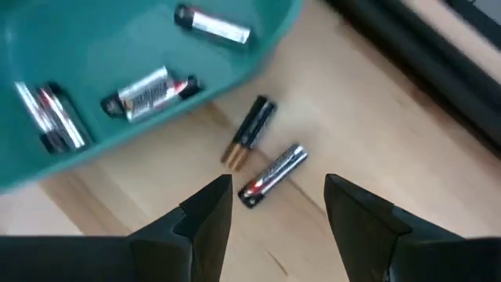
To place the copper-topped battery seen at [246, 138] at the teal bin seen at [89, 44], would a person move it down or up in the picture? Answer in JSON. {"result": "up"}
Which way, right or left, should the teal bin seen at [89, 44] be shifted to be centred horizontally in the image? Answer in JSON. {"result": "right"}
In this photo, which way must the black-and-silver battery seen at [261, 184] travel vertically to reach the copper-topped battery seen at [246, 138]: up or down? Answer in JSON. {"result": "up"}
Horizontal direction for moving the teal bin seen at [89, 44] to the black-and-silver battery seen at [261, 184]? (left/right)
Answer in JSON. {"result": "right"}
The copper-topped battery seen at [246, 138] stays put; if you carried the teal bin seen at [89, 44] there, would you move it right or left across the image? Answer in JSON. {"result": "right"}
